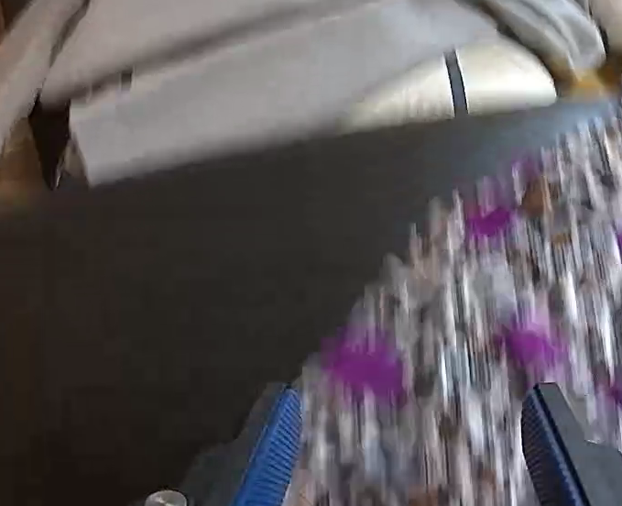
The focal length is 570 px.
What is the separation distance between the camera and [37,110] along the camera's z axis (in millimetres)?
509

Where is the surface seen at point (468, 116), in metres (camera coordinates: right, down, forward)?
(0.084, -0.074, 0.290)

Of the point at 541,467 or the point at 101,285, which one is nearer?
the point at 541,467

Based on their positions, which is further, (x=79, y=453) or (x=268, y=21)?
(x=268, y=21)

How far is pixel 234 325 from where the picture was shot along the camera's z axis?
0.750 feet

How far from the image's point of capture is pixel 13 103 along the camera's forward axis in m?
0.478

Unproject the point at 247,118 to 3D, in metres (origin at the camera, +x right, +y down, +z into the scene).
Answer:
(-0.055, -0.112, 0.464)

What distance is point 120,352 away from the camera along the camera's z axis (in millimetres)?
230

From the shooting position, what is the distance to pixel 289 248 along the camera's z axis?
251 mm

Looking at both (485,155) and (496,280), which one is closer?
(496,280)

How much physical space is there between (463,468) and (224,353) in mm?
102

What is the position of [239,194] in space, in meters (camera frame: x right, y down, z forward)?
(-0.036, -0.029, 0.280)

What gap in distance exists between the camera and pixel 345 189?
10.61 inches

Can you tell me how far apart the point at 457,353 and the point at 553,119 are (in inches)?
6.13

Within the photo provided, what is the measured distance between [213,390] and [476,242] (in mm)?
123

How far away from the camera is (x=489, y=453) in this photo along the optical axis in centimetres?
17.2

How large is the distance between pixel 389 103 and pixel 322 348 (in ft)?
1.041

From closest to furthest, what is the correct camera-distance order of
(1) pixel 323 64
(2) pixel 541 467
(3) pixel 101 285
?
(2) pixel 541 467 → (3) pixel 101 285 → (1) pixel 323 64

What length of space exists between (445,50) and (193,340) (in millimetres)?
384

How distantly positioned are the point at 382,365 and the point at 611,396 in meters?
0.084

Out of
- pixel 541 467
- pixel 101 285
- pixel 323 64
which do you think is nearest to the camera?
pixel 541 467

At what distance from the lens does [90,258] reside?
0.888 feet

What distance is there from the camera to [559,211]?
0.764ft
